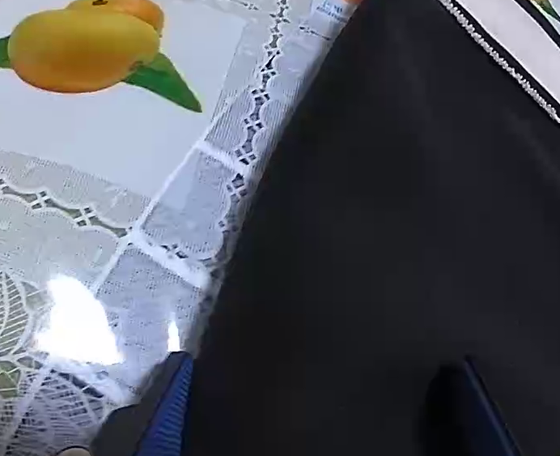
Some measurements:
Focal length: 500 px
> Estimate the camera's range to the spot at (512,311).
151 mm
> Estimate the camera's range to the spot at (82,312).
118 mm
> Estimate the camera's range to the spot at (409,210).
150 mm
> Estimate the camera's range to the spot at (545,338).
152 mm
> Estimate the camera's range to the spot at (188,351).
124 mm
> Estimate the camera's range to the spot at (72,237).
126 mm
